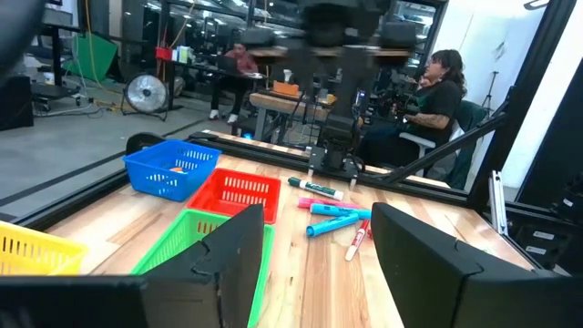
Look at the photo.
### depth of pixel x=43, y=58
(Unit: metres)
3.599m

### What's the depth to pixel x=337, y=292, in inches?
14.1in

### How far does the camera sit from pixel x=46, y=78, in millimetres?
3618mm

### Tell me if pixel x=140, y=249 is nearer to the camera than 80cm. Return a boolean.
True

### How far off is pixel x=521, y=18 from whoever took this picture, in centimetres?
327.0cm

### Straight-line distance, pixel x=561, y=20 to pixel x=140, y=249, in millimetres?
845mm

